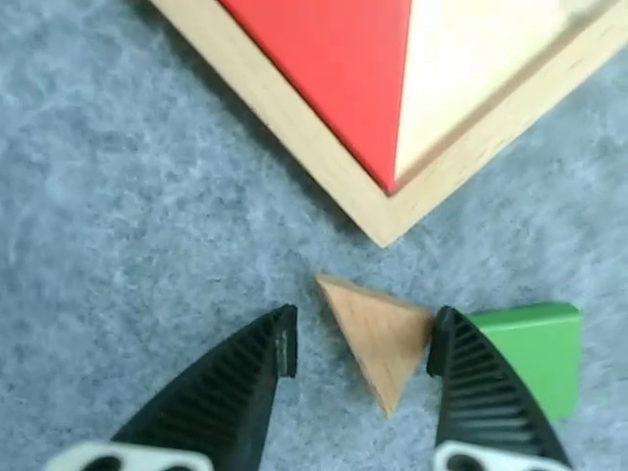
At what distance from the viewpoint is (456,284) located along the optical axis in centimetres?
12.5

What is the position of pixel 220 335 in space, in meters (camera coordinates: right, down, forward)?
(-0.029, 0.028, 0.124)

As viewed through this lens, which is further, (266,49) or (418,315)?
(418,315)

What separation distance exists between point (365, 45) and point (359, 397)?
0.098m

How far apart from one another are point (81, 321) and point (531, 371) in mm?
124

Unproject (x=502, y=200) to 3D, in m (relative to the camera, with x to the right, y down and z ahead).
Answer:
(0.048, -0.009, 0.119)

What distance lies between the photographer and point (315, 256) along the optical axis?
4.71 inches

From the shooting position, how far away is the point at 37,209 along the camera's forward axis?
0.110m

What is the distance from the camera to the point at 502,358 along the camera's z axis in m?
0.098

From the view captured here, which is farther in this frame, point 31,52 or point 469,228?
point 469,228

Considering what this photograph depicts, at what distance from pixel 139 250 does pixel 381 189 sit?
6.4cm

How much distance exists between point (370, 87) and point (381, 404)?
86mm

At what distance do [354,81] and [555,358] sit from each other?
0.093 meters

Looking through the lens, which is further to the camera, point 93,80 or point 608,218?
point 608,218

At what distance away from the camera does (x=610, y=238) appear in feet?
0.410

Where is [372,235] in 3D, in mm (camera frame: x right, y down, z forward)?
(12, 0, 110)

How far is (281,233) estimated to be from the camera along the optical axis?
11.7 centimetres

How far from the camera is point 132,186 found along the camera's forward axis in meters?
0.110

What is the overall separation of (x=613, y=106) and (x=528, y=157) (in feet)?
0.081

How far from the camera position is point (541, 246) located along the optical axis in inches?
4.88

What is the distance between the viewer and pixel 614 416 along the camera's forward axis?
0.145 metres
